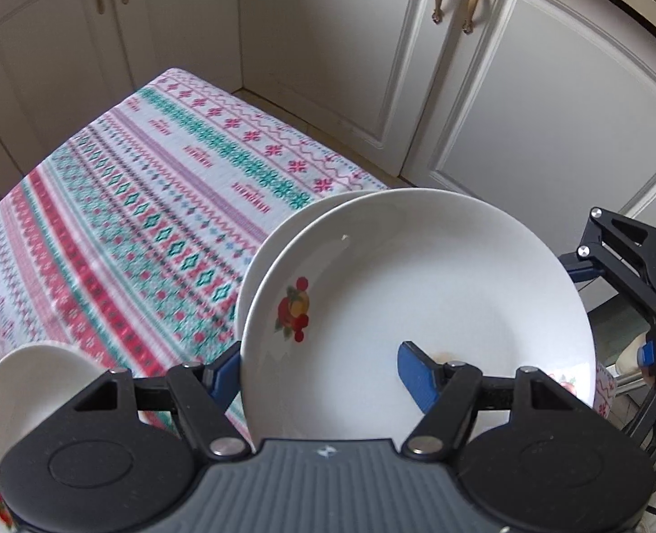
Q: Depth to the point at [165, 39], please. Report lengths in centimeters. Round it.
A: 67cm
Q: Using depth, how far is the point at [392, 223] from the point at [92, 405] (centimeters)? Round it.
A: 15cm
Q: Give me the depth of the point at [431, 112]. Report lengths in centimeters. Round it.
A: 69cm
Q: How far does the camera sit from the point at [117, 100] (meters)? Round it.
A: 0.69m
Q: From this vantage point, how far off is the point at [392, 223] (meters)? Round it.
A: 0.17m
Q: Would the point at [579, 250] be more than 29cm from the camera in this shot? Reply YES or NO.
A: NO
